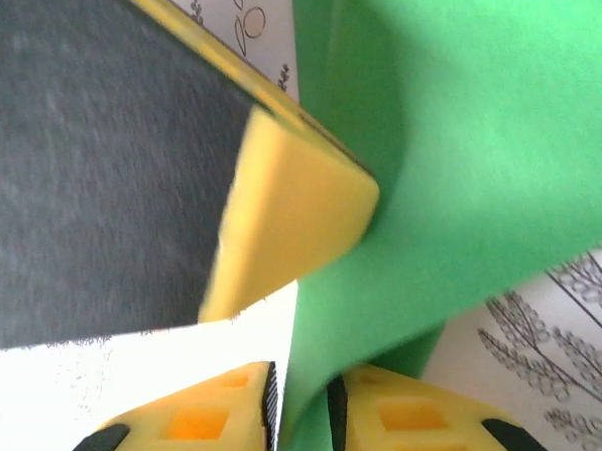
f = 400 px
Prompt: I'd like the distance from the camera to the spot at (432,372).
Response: 8.4 centimeters.

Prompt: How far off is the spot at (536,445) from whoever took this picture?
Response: 5.7 centimeters.

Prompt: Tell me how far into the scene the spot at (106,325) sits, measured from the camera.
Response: 5.9 centimeters.

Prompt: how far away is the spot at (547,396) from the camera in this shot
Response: 7.3 centimeters.

